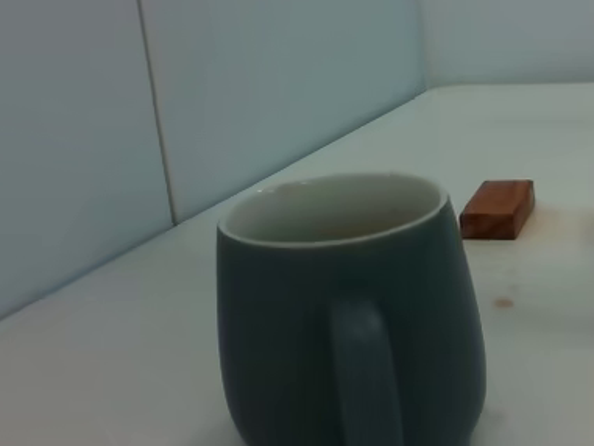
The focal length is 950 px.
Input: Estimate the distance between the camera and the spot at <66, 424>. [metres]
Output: Close to 0.386 metres.
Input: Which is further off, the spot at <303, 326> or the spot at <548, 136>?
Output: Looks like the spot at <548, 136>.
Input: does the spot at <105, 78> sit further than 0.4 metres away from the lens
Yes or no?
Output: Yes
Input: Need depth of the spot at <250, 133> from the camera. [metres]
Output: It's 0.673 metres away.
